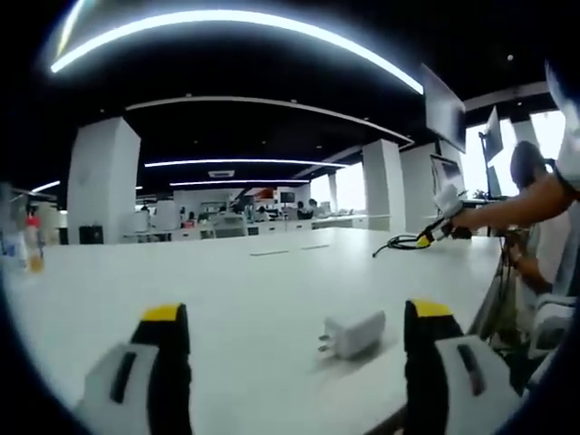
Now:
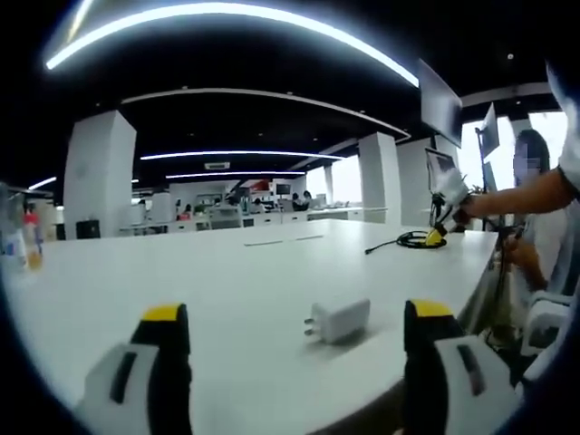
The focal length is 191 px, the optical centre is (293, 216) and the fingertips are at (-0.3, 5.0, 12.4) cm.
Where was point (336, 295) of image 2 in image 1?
[347, 308]
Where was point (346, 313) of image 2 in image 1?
[362, 327]
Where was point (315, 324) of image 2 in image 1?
[330, 341]
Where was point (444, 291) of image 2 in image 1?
[454, 296]
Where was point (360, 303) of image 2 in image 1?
[375, 316]
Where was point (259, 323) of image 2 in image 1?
[268, 338]
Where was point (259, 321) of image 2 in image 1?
[267, 335]
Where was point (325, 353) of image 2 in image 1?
[339, 369]
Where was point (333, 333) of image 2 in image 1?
[349, 348]
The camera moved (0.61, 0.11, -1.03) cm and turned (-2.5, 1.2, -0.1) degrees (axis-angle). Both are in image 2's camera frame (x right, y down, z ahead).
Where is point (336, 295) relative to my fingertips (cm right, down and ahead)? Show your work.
In image 1: (347, 308)
Lens distortion: too large to triangulate
Depth by eye: about 16.8 cm
Right of the camera: about 4.1 cm
Down from the camera: about 7.6 cm
From the fingertips = (right, down, depth) - fingertips = (4.1, 7.6, 16.8) - (-0.3, 5.0, 12.4) = (4.4, 2.6, 4.4) cm
Is that point where the fingertips would close? no
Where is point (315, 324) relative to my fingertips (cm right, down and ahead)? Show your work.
In image 1: (330, 341)
Lens distortion: noticeable, but triangulation still works here
Without the rotation = (330, 341) rotated by (2.5, -1.2, 0.1) degrees = (325, 329)
Shift in x = 325 - 315 = 10 px
Pixels from centre = 325 - 293 = 32 px
Depth = (focal length * move right - pixels from centre * move ahead) / shift = (191 * 0.61 - 32 * (-1.03)) / 10 = (116.51 - (-32.96)) / 10 = 149.47 / 10 = 14.9 cm
Right of the camera: about 2.0 cm
Down from the camera: about 9.6 cm
From the fingertips = (right, down, depth) - fingertips = (2.0, 9.6, 14.9) - (-0.3, 5.0, 12.4) = (2.3, 4.6, 2.5) cm
Is that point where the fingertips would close? no
